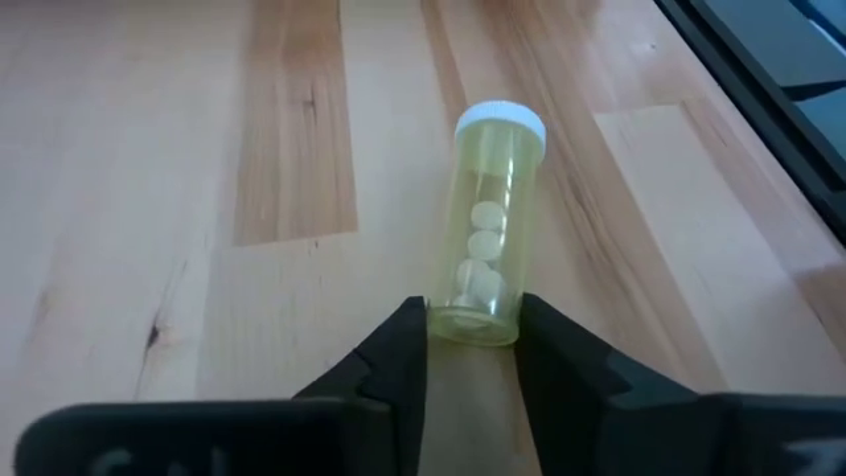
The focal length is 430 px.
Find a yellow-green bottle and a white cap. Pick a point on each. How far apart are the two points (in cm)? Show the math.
Yellow-green bottle: pixel (489, 226), depth ≈ 11.1 cm
White cap: pixel (500, 111), depth ≈ 11.5 cm
Gap in the image plane ≈ 3.1 cm
Depth gap = 11.5 − 11.1 = 0.4 cm
Straight-line distance = √(gap in the image plane² + depth gap²) = √(3.1² + 0.4²) = 3.1 cm
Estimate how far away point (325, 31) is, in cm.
18.3
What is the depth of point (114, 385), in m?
0.106
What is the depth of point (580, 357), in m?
0.071
